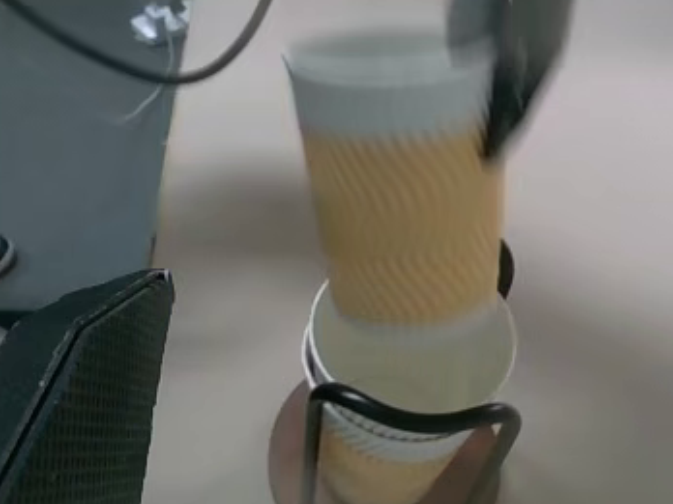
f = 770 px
Query: Okay, the holder @ (383,501) versus the point at (507,12): which one's closer to the camera?
Result: The point at (507,12).
Query: The point at (519,41) is how far from the camera?
Result: 20.4 centimeters.
Query: Estimate the distance between the camera and the point at (468,132).
Result: 19.9 centimeters.
Query: Depth to the point at (351,230), please.
Result: 21.8 centimeters.
Query: So how far away from us is the point at (410,143) in this picture?
Result: 19.4 centimeters.
Query: Does the point at (546,14) fall at a range of less than 35 centimeters from the camera?
Result: Yes.
